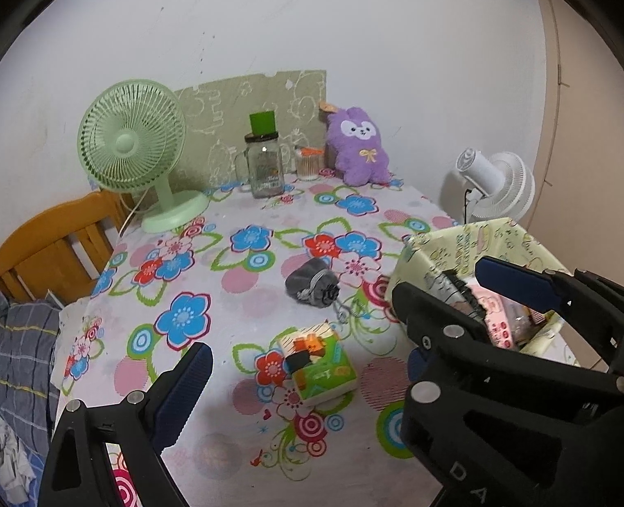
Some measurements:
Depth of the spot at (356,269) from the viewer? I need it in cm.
34.2
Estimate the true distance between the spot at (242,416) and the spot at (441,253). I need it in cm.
25.9
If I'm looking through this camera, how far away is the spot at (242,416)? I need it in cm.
19.0
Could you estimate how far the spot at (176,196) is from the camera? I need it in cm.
54.8
